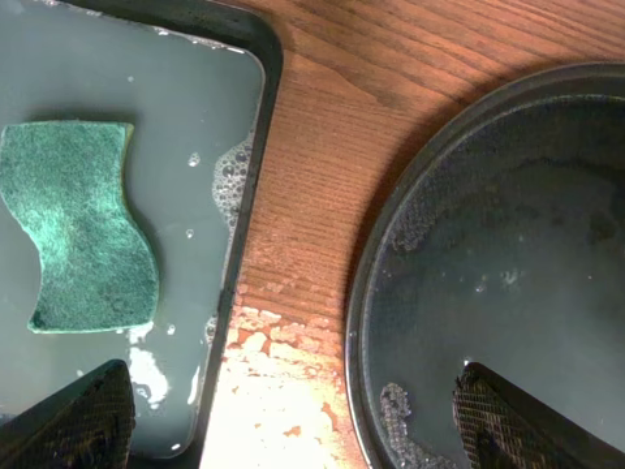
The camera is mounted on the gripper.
Alignment to the green tray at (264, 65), two components please: lateral and vertical. A rough figure will do. Answer: That's 1 inch to the left and 2 inches up.
Identify whether the sponge is left or right of the gripper in the image. Answer: My answer: left.
Tell me how far into the scene the green tray sits, measured from the camera. A rough figure will do. Answer: 10 inches.
what is distance of the sponge to the camera
A rough figure will do. Answer: Close to 9 inches.
